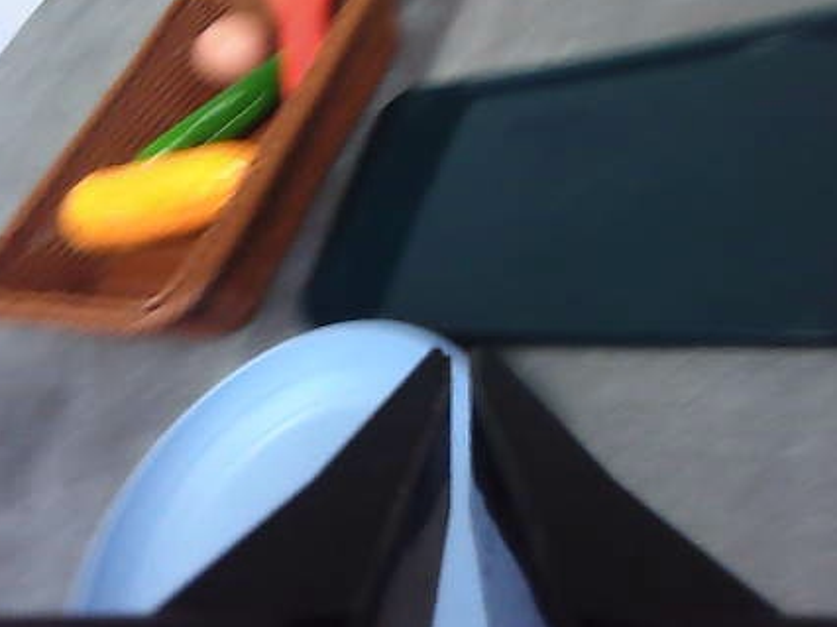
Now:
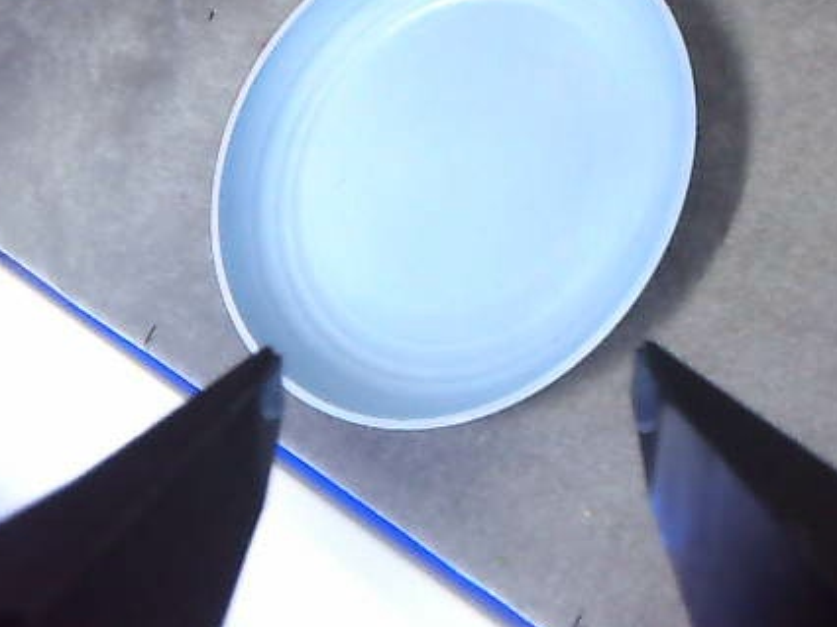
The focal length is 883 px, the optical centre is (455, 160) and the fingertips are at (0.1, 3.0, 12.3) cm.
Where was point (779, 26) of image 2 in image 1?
[589, 388]
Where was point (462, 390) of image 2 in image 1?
out of view
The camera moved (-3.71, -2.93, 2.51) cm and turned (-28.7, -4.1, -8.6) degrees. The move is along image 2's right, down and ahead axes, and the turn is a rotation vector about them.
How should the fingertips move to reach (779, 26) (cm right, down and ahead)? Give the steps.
Match in image 1: (589, 388)
Lens distortion: small
Corrected for the turn = (589, 388) rotated by (28.7, 4.1, 8.6) degrees = (652, -39)
Shift in x = 652 - 779 = -127 px
Pixels from centre = 652 - 455 = 197 px
Depth = (focal length * move right - pixels from centre * move ahead) / shift = (883 * (-3.71) - 197 * 2.51) / (-127) = (-3275.93 - 494.47) / (-127) = -3770.4 / (-127) = 29.7 cm
Right of the camera = (x - centre x) * depth / focal length = (779 - 455) * 29.7 / 883 = 10.9 cm
Down from the camera = (y - centre y) * depth / focal length = (26 - 160) * 29.7 / 883 = -4.5 cm
Offset = (right, down, depth) - fingertips = (10.9, -4.5, 29.7) - (0.1, 3.0, 12.3) = (10.8, -7.5, 17.4) cm
Between the fingers? no
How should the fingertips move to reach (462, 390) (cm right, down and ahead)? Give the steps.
Match in image 1: out of view, so can't triangulate
Depth: about 29.4 cm
Right of the camera = (x - centre x) * depth / focal length = (462 - 455) * 29.4 / 883 = 0.2 cm
Down from the camera = (y - centre y) * depth / focal length = (390 - 160) * 29.4 / 883 = 7.7 cm
Offset = (right, down, depth) - fingertips = (0.2, 7.7, 29.4) - (0.1, 3.0, 12.3) = (0.1, 4.7, 17.1) cm
Between the fingers? no
